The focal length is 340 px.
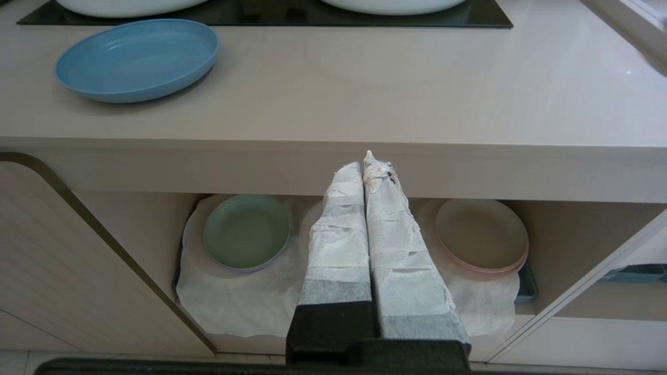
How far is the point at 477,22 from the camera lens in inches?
19.63

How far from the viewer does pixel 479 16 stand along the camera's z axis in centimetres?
51.3

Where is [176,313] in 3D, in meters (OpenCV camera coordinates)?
(-0.343, 0.269, 0.717)

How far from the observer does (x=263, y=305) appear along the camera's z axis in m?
0.703

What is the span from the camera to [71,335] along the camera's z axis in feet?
2.754

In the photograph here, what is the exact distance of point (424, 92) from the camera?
0.385 m

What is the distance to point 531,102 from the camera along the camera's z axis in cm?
37.2

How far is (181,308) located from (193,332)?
0.111 m

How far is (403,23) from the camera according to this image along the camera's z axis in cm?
50.2

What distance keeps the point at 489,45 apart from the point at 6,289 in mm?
936

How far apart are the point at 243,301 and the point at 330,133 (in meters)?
0.505

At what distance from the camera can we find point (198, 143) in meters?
0.334

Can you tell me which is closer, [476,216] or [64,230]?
[64,230]

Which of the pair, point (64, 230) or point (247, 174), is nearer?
point (247, 174)

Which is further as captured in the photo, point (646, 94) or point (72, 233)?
point (72, 233)

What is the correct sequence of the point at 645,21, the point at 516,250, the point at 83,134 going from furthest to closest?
the point at 516,250 → the point at 645,21 → the point at 83,134

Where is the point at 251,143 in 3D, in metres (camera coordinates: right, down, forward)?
(-0.083, -0.046, 0.333)

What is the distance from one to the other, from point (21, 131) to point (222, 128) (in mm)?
212

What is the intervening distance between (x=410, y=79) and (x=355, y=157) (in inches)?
5.54

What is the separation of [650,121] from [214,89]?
483mm

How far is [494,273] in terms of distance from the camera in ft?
2.147

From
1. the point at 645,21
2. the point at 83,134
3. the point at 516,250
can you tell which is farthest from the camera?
the point at 516,250

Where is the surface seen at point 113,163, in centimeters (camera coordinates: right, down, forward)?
(-24.4, -2.8, 36.5)
